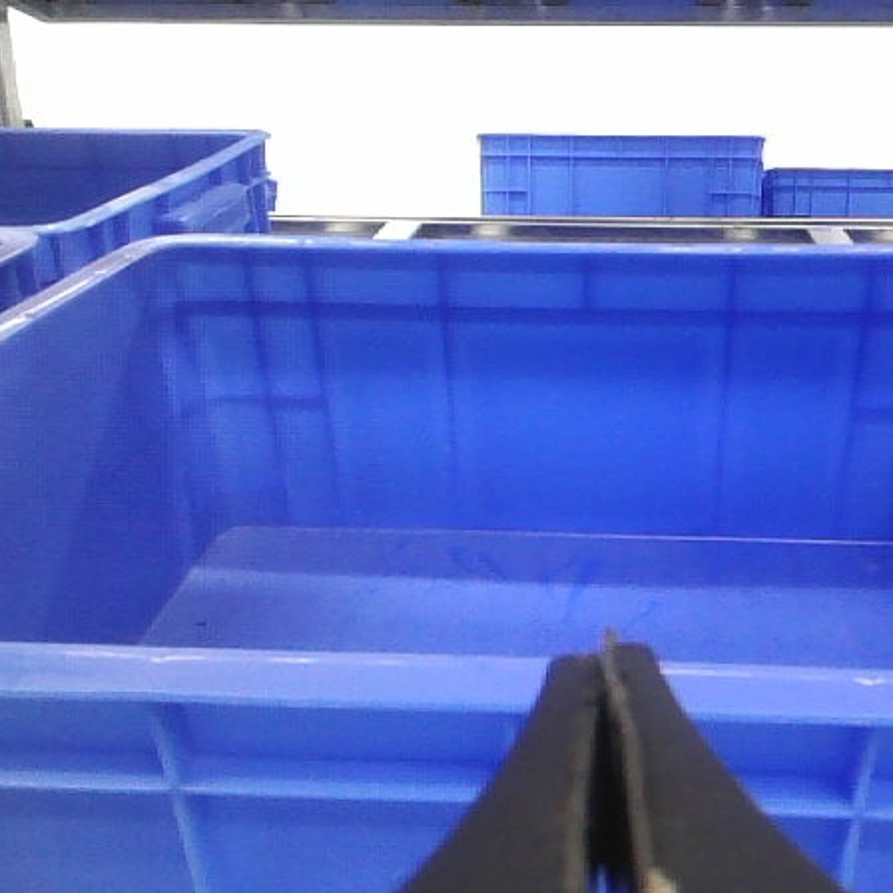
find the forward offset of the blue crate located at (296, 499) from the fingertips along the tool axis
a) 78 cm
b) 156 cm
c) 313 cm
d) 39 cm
d

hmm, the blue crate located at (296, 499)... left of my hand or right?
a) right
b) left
b

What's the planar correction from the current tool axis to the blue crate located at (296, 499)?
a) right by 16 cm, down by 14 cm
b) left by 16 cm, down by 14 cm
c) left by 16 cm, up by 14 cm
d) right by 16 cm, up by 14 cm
b

